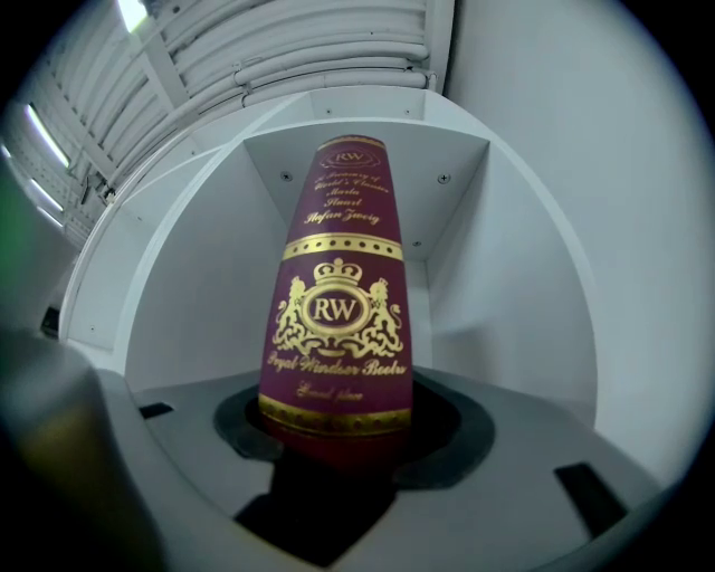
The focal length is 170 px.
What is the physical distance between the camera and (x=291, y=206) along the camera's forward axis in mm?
217

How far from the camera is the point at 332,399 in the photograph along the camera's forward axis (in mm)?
61

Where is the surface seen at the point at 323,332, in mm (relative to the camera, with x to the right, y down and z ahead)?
(-14, 20, 67)

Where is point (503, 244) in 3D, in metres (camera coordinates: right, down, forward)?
(0.125, -0.034, 0.118)

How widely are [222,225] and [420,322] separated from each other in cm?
30.4

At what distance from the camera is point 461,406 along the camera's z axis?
0.06 metres

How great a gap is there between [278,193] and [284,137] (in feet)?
0.26

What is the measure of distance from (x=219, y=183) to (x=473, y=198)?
258 mm

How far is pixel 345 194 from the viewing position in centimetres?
9.0

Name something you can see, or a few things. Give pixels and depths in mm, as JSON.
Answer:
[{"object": "book", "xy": [339, 324], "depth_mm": 68}]

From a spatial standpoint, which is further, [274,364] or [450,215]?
[450,215]

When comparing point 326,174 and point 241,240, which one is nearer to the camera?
point 326,174

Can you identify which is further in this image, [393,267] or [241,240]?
[241,240]

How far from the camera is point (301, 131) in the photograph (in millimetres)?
126

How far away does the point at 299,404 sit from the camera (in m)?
0.06

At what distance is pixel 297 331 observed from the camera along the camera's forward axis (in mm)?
67

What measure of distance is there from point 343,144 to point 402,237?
17.7 cm

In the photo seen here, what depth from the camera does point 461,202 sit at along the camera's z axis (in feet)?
0.59
